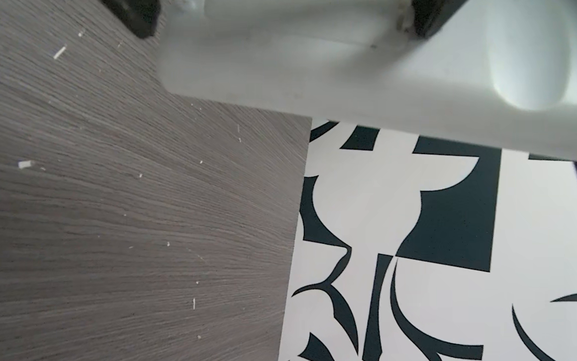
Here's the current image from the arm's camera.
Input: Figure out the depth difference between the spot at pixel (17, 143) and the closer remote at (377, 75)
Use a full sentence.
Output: The depth of the spot at pixel (17, 143) exceeds that of the remote at (377, 75) by 65 mm.
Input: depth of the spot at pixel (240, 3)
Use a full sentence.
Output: The spot at pixel (240, 3) has a depth from the camera of 100 mm.
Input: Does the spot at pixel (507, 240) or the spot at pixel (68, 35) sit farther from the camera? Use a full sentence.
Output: Between the spot at pixel (507, 240) and the spot at pixel (68, 35), the one lying at greater depth is the spot at pixel (507, 240).
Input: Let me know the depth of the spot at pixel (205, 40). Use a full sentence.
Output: The depth of the spot at pixel (205, 40) is 98 mm.
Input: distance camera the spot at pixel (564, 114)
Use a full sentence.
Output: Seen from the camera, the spot at pixel (564, 114) lies at a depth of 89 mm.
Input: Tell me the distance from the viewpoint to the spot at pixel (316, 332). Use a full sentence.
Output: Seen from the camera, the spot at pixel (316, 332) lies at a depth of 552 mm.
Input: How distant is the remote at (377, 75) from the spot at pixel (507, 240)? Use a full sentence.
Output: The real-world distance between the spot at pixel (507, 240) and the remote at (377, 75) is approximately 510 mm.
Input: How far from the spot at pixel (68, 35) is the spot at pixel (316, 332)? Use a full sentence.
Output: The Euclidean distance from the spot at pixel (316, 332) to the spot at pixel (68, 35) measures 514 mm.
